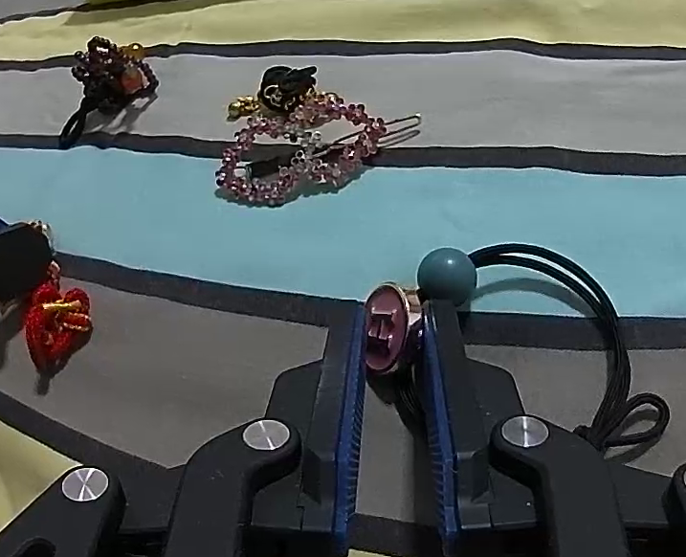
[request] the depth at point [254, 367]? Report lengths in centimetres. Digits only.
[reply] 13.6
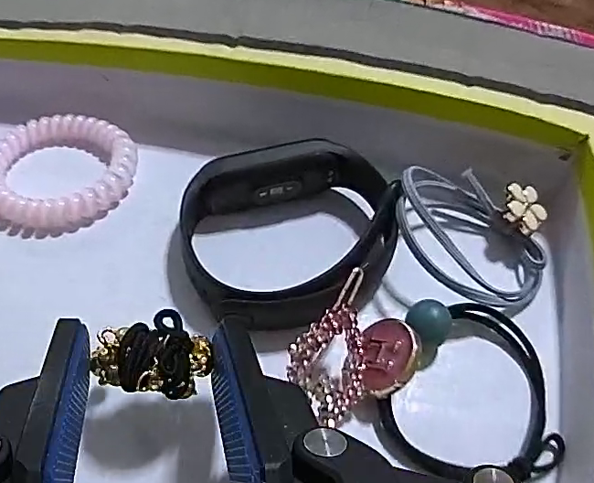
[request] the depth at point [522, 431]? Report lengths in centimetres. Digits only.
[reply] 14.1
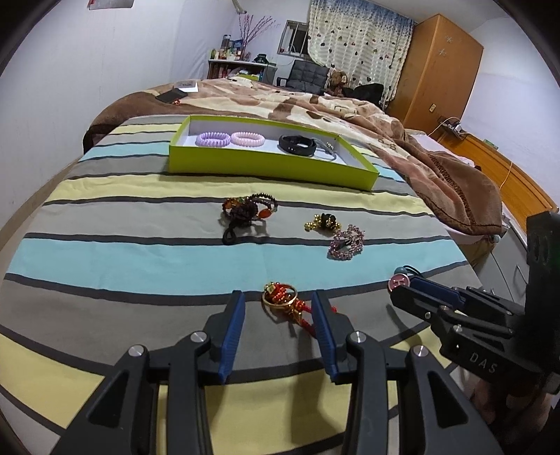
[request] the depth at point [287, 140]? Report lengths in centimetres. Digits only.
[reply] 33.2
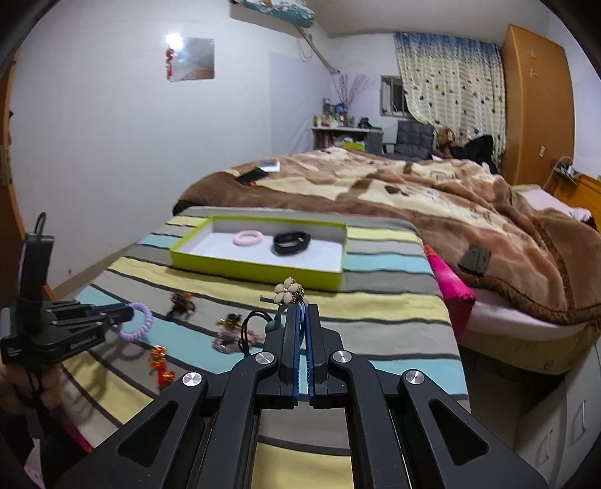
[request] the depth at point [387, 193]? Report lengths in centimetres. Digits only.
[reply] 86.3
